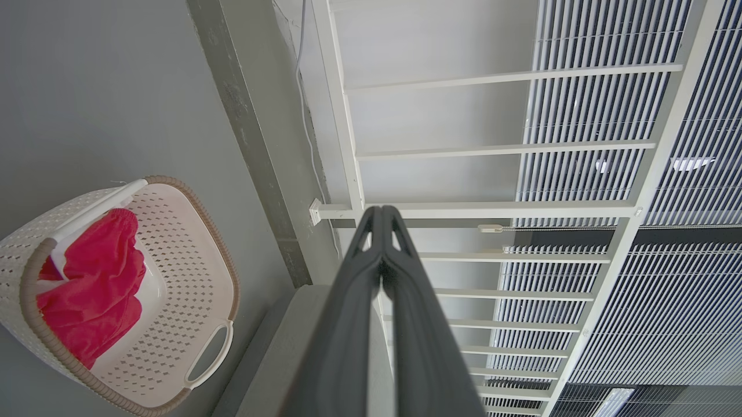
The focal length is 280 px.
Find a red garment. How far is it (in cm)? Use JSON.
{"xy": [91, 307], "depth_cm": 29.3}
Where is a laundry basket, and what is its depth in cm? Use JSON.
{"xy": [137, 377], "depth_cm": 38.6}
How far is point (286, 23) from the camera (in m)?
0.844
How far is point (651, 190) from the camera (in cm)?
74.0
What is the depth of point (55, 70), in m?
0.354
